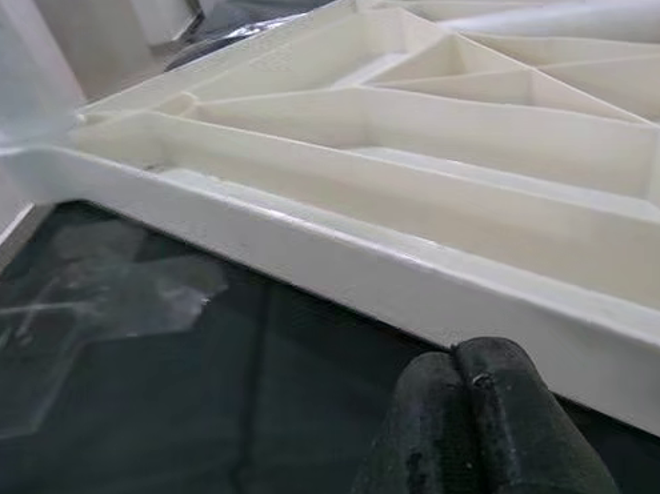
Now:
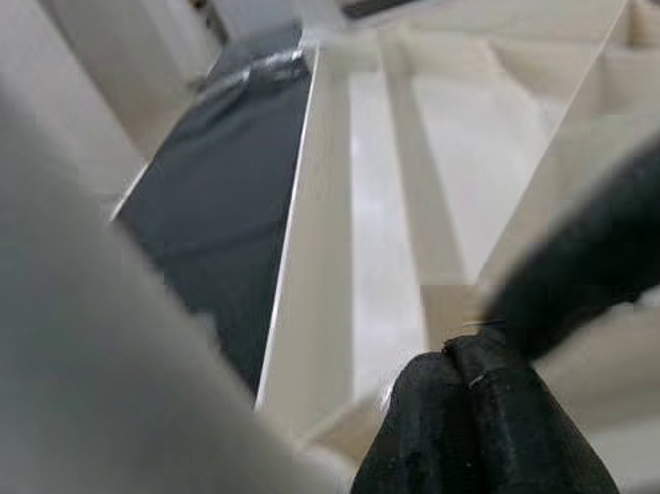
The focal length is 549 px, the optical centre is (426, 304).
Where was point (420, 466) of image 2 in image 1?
on the gripper
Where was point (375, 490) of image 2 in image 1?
on the gripper
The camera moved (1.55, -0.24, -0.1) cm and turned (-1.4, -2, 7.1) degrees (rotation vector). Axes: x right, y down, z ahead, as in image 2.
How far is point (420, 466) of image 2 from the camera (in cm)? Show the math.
Match in image 1: it moves with the camera, so can't triangulate
Depth ≈ 6.3 cm
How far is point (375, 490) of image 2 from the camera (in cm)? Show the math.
Match in image 1: it moves with the camera, so can't triangulate
Depth ≈ 6.4 cm
